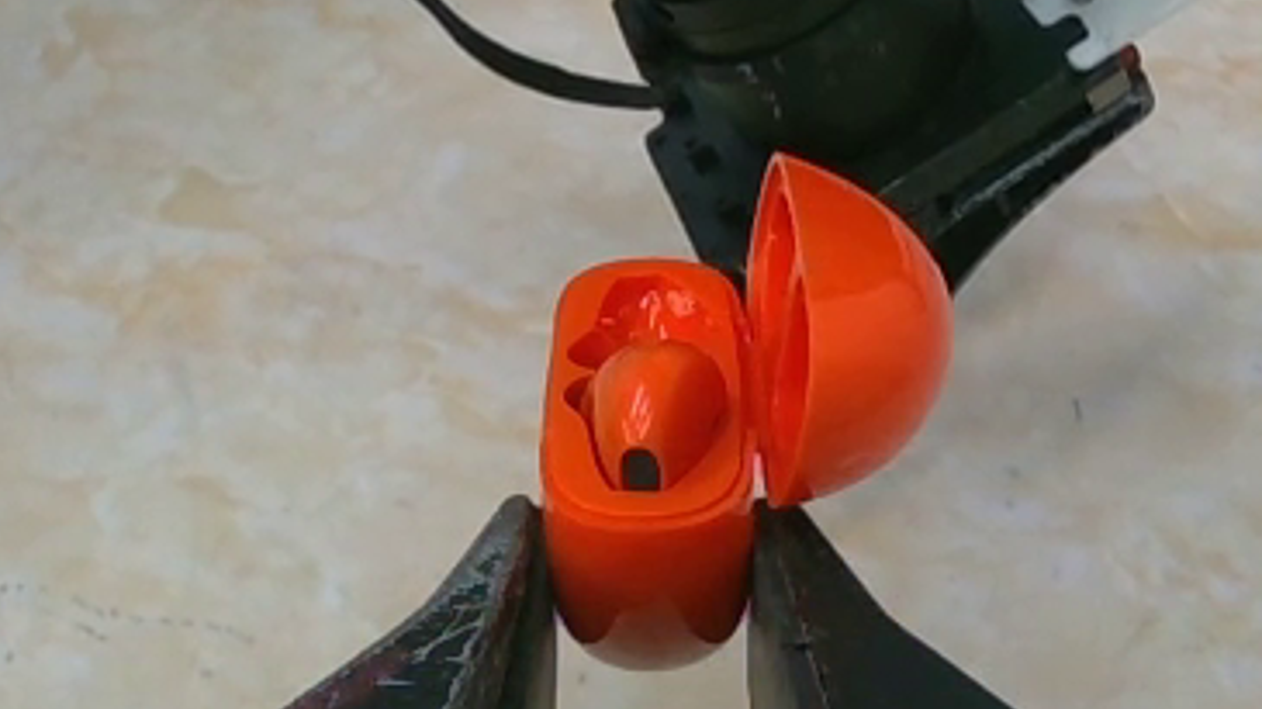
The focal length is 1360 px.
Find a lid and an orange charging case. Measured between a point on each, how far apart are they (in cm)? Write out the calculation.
Lid: at (852, 337), depth: about 12.1 cm
Orange charging case: at (655, 496), depth: about 12.2 cm
Difference in the image plane: about 2.3 cm
Depth difference = 12.2 - 12.1 = 0.1 cm
Straight-line distance = sqrt(difference in the image plane^2 + depth difference^2) = sqrt(2.3^2 + 0.1^2) = 2.3 cm
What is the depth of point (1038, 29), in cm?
27.4
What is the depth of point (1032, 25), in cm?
27.5
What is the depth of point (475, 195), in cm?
43.6
